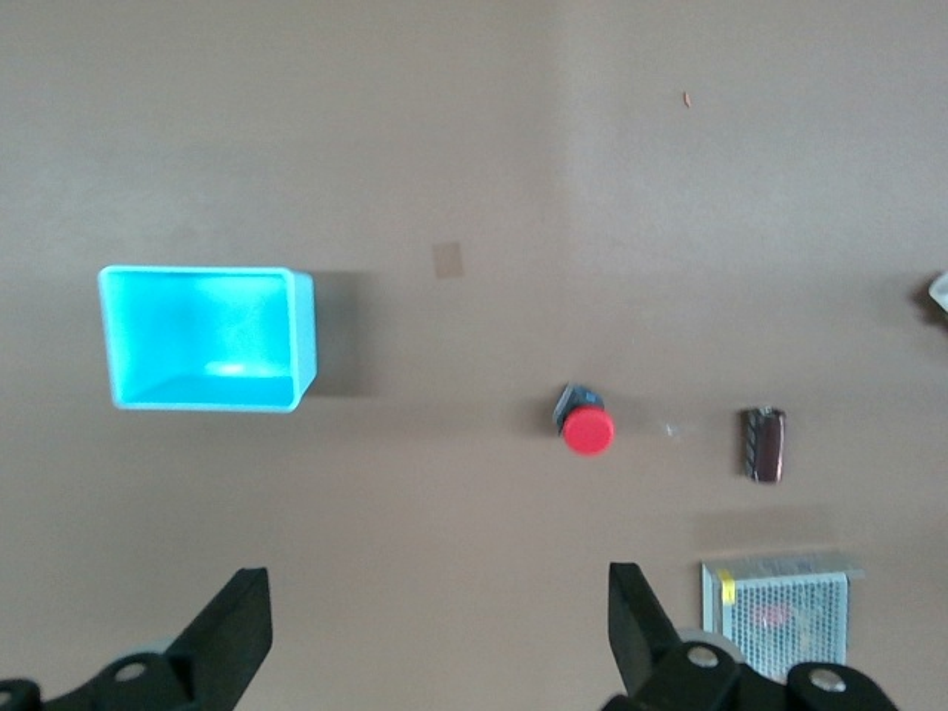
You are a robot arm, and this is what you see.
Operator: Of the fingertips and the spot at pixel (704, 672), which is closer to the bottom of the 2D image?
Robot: The spot at pixel (704, 672) is nearer the bottom of the 2D image than the fingertips.
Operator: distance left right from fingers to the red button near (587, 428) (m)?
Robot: Close to 0.092 meters right.
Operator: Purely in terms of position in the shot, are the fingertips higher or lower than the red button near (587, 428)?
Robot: In the shot, the fingertips appear lower than the red button near (587, 428).
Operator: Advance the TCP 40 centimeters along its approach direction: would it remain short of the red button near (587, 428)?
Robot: No.
